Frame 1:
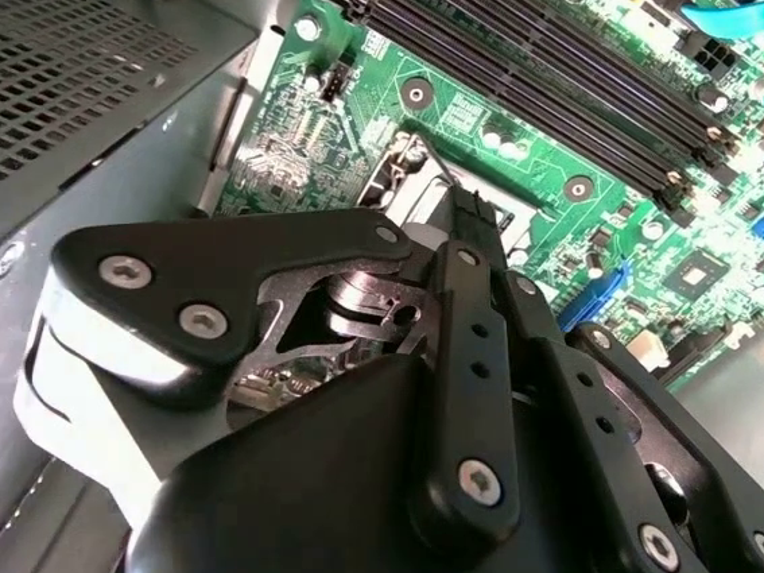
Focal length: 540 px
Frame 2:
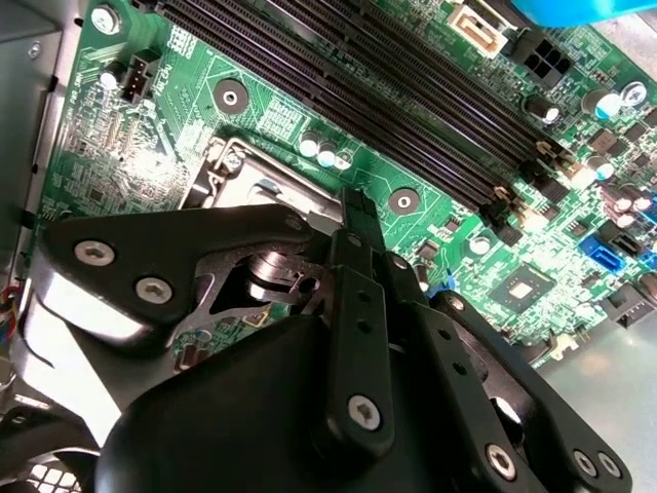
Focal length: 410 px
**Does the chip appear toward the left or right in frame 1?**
right

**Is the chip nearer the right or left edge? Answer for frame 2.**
right

